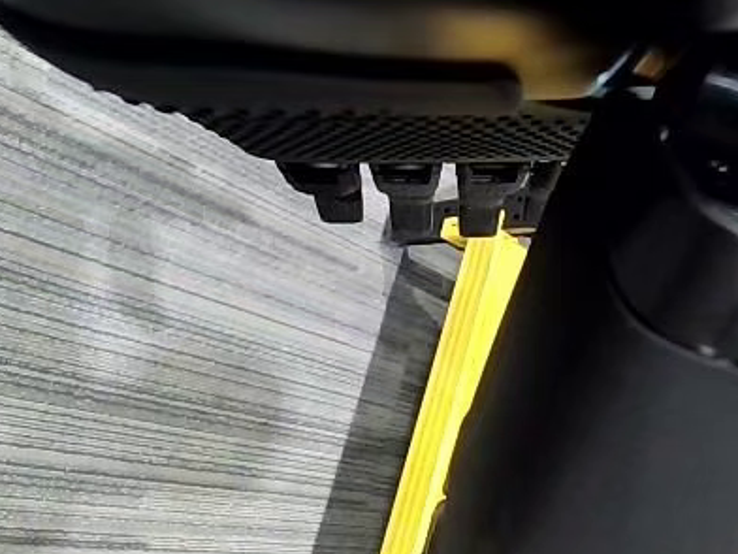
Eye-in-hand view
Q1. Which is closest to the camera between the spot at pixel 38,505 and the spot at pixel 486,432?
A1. The spot at pixel 486,432.

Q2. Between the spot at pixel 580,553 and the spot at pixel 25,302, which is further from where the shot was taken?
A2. The spot at pixel 25,302.

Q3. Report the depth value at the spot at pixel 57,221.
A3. 529 millimetres.

